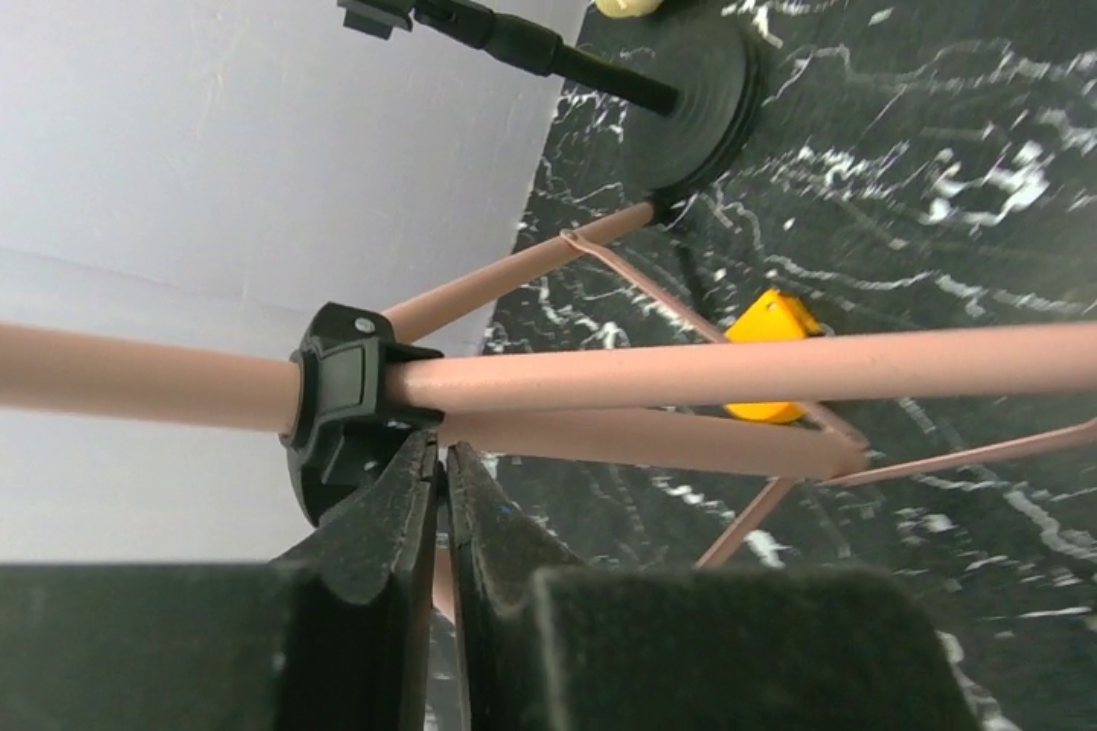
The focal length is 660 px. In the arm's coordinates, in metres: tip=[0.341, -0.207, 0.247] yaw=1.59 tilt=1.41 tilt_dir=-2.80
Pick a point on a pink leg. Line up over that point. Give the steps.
Pink leg: pixel (1035, 358)
Where the gripper would land: (985, 508)
Offset right in the picture ≈ 0.079 m
Offset up in the picture ≈ 0.010 m
Picture right, in the arm's axes = (cos(yaw), sin(yaw)) = (cos(1.59), sin(1.59)) = (-0.019, 1.000)
Picture up, in the arm's axes = (-sin(yaw), cos(yaw)) = (-1.000, -0.019)
Move = offset right * picture right + offset up * picture up = 0.079 * (-0.019, 1.000) + 0.010 * (-1.000, -0.019) = (-0.012, 0.079) m
Goal = tip + move = (0.341, -0.207) + (-0.012, 0.079) = (0.329, -0.128) m
Distance to move = sqrt((-0.012)^2 + 0.079^2) = 0.080 m
Lined up already (within 0.02 m)? 0.080 >= 0.02, so no
